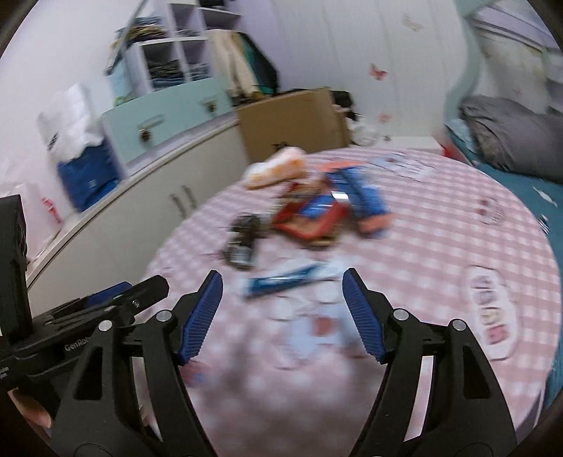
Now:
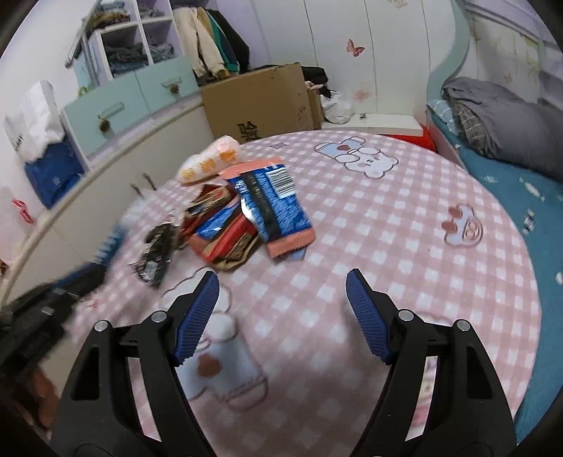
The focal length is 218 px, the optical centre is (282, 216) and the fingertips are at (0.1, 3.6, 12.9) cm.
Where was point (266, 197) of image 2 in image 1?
[355, 188]
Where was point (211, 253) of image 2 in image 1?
[315, 231]
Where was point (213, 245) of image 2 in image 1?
[315, 225]
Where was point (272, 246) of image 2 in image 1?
[365, 223]
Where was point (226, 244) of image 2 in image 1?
[326, 223]
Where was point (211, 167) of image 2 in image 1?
[281, 173]
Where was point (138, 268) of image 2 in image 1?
[227, 252]
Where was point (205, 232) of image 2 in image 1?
[310, 212]
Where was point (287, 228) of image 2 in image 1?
[377, 209]
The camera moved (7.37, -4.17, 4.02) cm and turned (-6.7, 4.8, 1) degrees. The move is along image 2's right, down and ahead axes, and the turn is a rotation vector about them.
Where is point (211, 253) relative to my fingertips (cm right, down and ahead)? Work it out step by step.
Match in image 1: (315, 231)
Lens distortion: small
Without the rotation = (315, 231) rotated by (6.7, -4.8, -1) degrees = (296, 205)
Disparity in x = 296 - 211 = 85 px
Pixels from centre = 296 - 282 = 14 px
Depth = (focal length * move right - pixels from centre * move ahead) / disparity = (218 * 7.37 - 14 * 4.02) / 85 = (1606.66 - 56.28) / 85 = 1550.38 / 85 = 18.2 cm
Right of the camera ~ -6.2 cm
Down from the camera ~ 3.2 cm
From the fingertips = (right, down, depth) - fingertips = (-6.2, 3.2, 18.2) - (0.1, 3.6, 12.9) = (-6.3, -0.4, 5.3) cm
Between the fingers? no
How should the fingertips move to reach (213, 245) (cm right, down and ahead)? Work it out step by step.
Match in image 1: (315, 225)
Lens distortion: small
Without the rotation = (315, 225) rotated by (6.7, -4.8, -1) degrees = (296, 199)
Disparity in x = 296 - 213 = 83 px
Pixels from centre = 296 - 282 = 14 px
Depth = (focal length * move right - pixels from centre * move ahead) / disparity = (218 * 7.37 - 14 * 4.02) / 83 = (1606.66 - 56.28) / 83 = 1550.38 / 83 = 18.7 cm
Right of the camera ~ -6.2 cm
Down from the camera ~ 2.6 cm
From the fingertips = (right, down, depth) - fingertips = (-6.2, 2.6, 18.7) - (0.1, 3.6, 12.9) = (-6.3, -1.0, 5.8) cm
Between the fingers? no
